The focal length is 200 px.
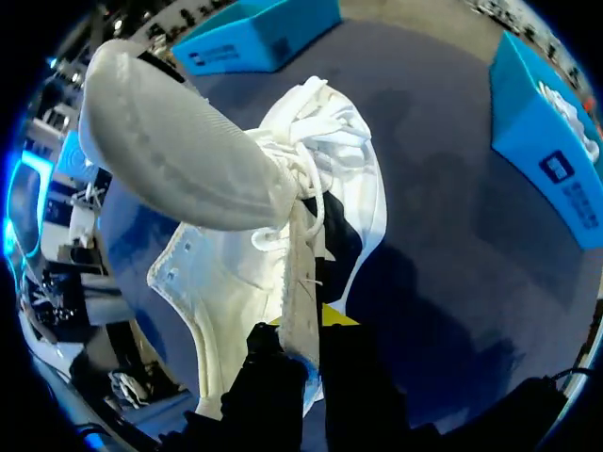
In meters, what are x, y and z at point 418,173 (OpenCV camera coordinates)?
(0.129, -0.071, 0.214)

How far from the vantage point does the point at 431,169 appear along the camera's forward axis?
0.211 m

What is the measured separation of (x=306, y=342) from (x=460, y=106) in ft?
1.217

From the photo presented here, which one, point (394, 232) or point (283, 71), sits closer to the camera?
point (394, 232)

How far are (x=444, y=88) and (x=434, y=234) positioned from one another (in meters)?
0.265

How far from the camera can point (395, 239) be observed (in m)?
0.211

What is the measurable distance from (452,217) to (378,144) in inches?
5.18

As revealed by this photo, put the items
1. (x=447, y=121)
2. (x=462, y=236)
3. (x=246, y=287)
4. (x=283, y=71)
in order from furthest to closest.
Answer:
(x=283, y=71) → (x=447, y=121) → (x=462, y=236) → (x=246, y=287)

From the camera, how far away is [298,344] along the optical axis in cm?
6.8

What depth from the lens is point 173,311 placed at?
269 millimetres

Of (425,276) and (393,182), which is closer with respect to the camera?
(425,276)

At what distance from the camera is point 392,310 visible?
20.0cm

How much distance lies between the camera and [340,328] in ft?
0.262

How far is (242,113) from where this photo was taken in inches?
11.60

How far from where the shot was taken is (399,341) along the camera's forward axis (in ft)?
0.627

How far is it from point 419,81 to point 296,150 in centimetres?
30.0

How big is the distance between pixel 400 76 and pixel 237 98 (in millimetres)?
307

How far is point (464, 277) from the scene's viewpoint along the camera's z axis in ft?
0.601

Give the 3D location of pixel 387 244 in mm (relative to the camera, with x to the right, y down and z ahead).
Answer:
(82, 14, 212)

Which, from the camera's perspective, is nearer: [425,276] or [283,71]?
[425,276]

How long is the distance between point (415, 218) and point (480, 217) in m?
0.099

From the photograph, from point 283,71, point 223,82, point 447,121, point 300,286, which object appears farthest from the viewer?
point 223,82

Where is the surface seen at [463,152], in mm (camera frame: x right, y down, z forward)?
(206, -110, 202)
